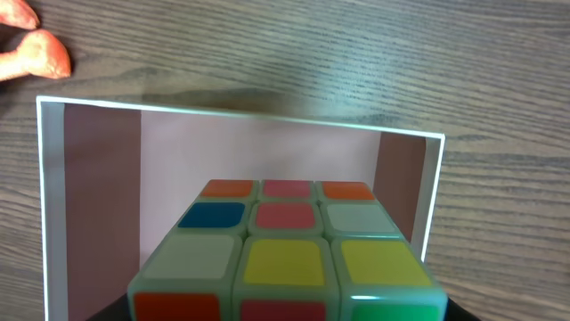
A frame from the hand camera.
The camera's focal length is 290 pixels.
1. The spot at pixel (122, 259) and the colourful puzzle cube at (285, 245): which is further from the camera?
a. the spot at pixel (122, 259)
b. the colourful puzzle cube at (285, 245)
a
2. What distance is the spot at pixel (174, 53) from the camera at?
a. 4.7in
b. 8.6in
b
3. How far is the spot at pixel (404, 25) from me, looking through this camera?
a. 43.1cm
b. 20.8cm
b
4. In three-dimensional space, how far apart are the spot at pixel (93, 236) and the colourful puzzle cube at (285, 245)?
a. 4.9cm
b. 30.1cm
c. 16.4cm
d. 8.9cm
c
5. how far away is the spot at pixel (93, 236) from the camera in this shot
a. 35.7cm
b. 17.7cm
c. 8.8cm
b
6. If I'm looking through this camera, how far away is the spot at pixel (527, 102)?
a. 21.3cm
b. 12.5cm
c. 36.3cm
a
